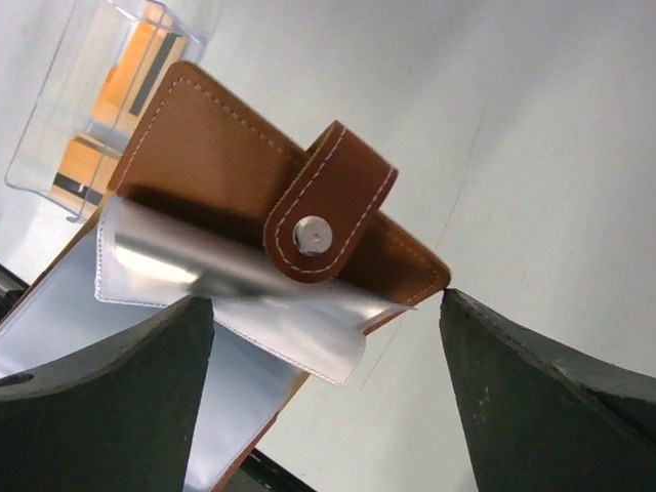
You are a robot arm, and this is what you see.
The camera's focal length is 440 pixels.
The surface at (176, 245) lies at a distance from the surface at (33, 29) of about 20.1in.
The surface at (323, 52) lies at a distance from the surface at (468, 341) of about 12.9in.
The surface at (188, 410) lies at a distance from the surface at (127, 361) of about 1.7in.
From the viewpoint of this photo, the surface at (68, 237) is 17.7in away.
